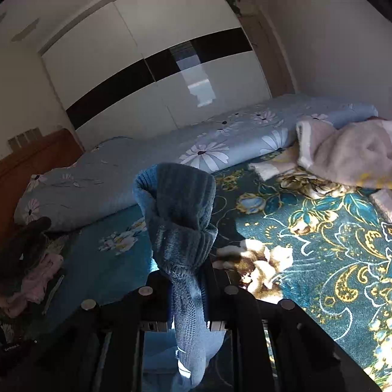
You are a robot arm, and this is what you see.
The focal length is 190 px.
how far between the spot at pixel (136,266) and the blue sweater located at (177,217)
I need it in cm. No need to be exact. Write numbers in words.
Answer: thirty-four centimetres
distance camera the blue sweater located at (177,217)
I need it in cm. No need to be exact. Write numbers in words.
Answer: ten centimetres
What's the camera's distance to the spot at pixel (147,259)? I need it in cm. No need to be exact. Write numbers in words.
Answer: thirty-nine centimetres
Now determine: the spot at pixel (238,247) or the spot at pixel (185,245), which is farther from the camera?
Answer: the spot at pixel (238,247)
